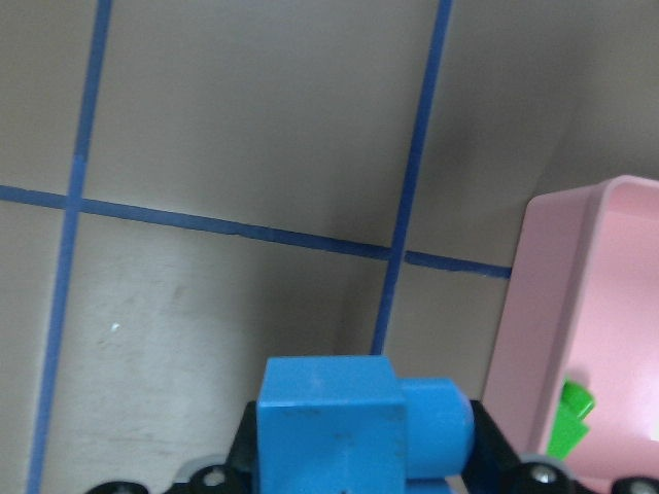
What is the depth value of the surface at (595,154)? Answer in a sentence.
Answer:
Seen from the camera, the surface at (595,154) lies at a depth of 377 millimeters.
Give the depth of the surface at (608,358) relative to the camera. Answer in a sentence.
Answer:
The estimated depth of the surface at (608,358) from the camera is 394 millimeters.
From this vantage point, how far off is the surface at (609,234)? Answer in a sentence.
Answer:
The depth at the surface at (609,234) is 382 millimeters.
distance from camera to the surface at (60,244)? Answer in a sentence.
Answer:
Seen from the camera, the surface at (60,244) lies at a depth of 347 millimeters.
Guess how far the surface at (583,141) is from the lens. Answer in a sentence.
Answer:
The surface at (583,141) is at a depth of 375 millimeters.
